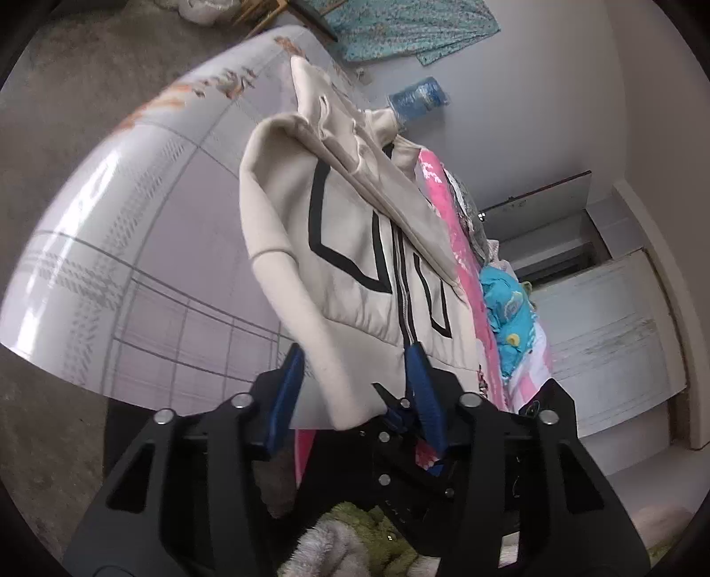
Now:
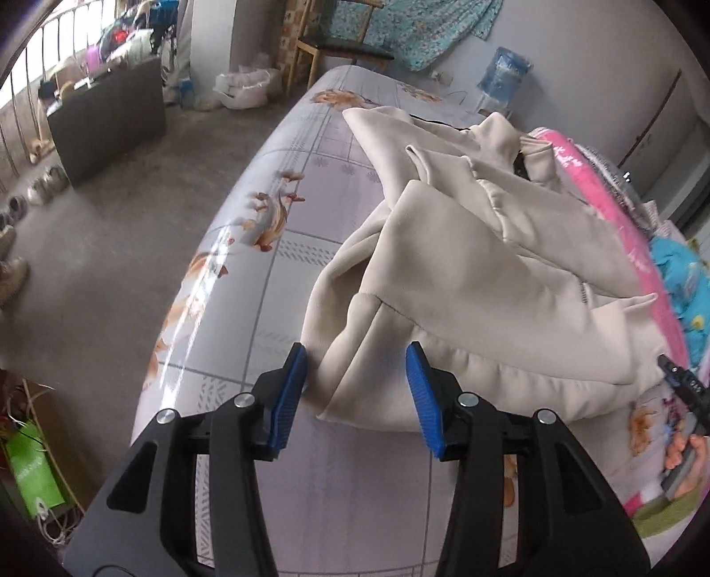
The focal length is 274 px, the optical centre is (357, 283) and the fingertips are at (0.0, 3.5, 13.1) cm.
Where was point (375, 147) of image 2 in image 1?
[303, 85]
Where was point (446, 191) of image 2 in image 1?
[332, 129]
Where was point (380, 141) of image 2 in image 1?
[307, 84]
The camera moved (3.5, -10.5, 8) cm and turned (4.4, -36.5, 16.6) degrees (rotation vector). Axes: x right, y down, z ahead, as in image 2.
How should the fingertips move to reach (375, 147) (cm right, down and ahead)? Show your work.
Match in image 1: (303, 85)
Lens distortion: too large to triangulate
Depth by eye ≈ 21.6 cm
Right of the camera ≈ 1.6 cm
Down from the camera ≈ -11.8 cm
Offset = (right, down, depth) - fingertips = (1.6, -11.8, 21.6) - (0.0, 3.5, 13.1) = (1.6, -15.3, 8.5) cm
Between the fingers? no
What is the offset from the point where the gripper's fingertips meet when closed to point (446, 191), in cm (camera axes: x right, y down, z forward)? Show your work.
Match in image 1: (332, 129)
Lens distortion: too large to triangulate
Depth by eye ≈ 21.0 cm
Right of the camera ≈ 7.4 cm
Down from the camera ≈ -7.7 cm
Offset = (right, down, depth) - fingertips = (7.4, -7.7, 21.0) - (0.0, 3.5, 13.1) = (7.4, -11.2, 7.9) cm
Between the fingers? no
